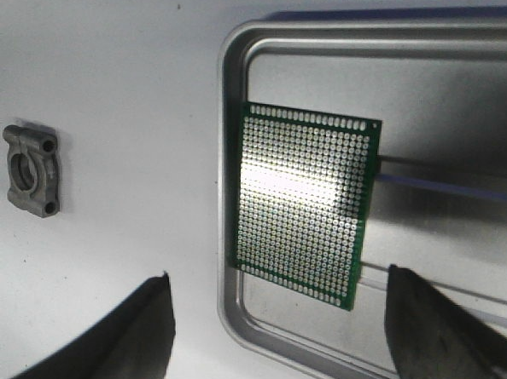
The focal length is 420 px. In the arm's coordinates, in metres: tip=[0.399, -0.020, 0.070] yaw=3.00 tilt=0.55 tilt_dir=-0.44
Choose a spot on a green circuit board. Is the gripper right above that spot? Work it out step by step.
Green circuit board: pixel (310, 162)
Spot straight below the gripper: (356, 242)
Gap right in the image ≈ -0.020 m
Gap up in the image ≈ 0.032 m
Image right, in the arm's axes = (cos(yaw), sin(yaw)) = (cos(3.00), sin(3.00)) = (-0.990, 0.141)
Image up, in the arm's axes = (-sin(yaw), cos(yaw)) = (-0.141, -0.990)
Move = gap right × image right + gap up × image up = -0.020 × (-0.990, 0.141) + 0.032 × (-0.141, -0.990) = (0.015, -0.035) m
Target = tip + move = (0.399, -0.020) + (0.015, -0.035) = (0.414, -0.055) m
Length of the move = √(0.015² + (-0.035)²) = 0.038 m
Lined up (within 0.02 m)? 0.038 ≥ 0.02, so no
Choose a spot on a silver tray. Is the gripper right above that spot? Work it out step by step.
Silver tray: pixel (456, 87)
Spot straight below the gripper: (356, 242)
Gap right in the image ≈ 0.033 m
Gap up in the image ≈ 0.058 m
Image right, in the arm's axes = (cos(yaw), sin(yaw)) = (cos(3.00), sin(3.00)) = (-0.990, 0.141)
Image up, in the arm's axes = (-sin(yaw), cos(yaw)) = (-0.141, -0.990)
Move = gap right × image right + gap up × image up = 0.033 × (-0.990, 0.141) + 0.058 × (-0.141, -0.990) = (-0.041, -0.053) m
Target = tip + move = (0.399, -0.020) + (-0.041, -0.053) = (0.358, -0.073) m
Length of the move = √((-0.041)² + (-0.053)²) = 0.067 m
Lined up (within 0.02 m)? 0.067 ≥ 0.02, so no
